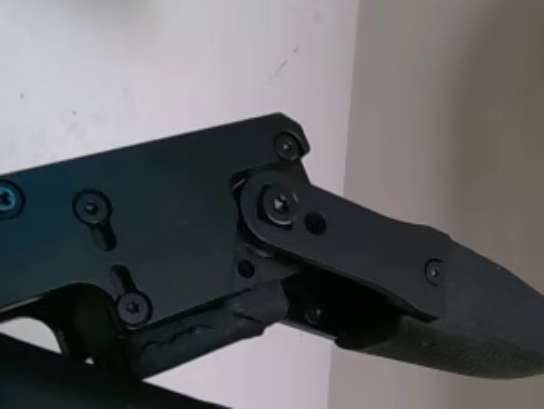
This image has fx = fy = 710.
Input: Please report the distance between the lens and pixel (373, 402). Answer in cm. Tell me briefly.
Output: From the viewpoint of this photo, pixel (373, 402) is 73.6 cm away.
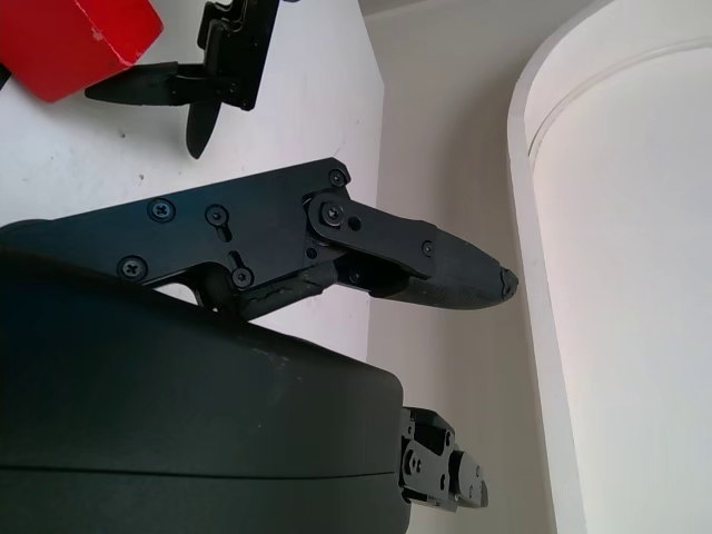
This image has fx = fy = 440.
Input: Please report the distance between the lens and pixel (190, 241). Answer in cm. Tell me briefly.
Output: From the viewpoint of this photo, pixel (190, 241) is 7.6 cm away.
